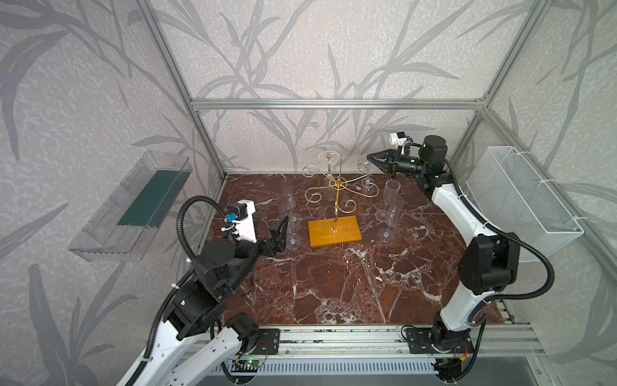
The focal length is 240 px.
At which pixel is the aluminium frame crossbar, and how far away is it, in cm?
(462, 103), 96.0 cm
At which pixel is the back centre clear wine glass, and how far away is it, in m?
(328, 157), 0.812 m
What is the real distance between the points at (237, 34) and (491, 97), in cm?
97.4
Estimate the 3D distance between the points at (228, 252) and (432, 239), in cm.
84.8
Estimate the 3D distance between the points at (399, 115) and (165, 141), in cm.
93.7
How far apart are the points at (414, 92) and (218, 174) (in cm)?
100.7
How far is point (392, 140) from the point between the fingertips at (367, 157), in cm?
9.7
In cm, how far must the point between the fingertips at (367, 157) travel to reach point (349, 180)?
9.8
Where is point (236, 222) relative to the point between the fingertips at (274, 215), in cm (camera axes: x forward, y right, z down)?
-12.5, -5.2, 0.2
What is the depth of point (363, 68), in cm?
88.5
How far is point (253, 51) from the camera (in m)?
0.839
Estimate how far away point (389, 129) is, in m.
1.096
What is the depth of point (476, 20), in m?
0.773
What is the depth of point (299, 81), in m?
0.918
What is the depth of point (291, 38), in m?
0.807
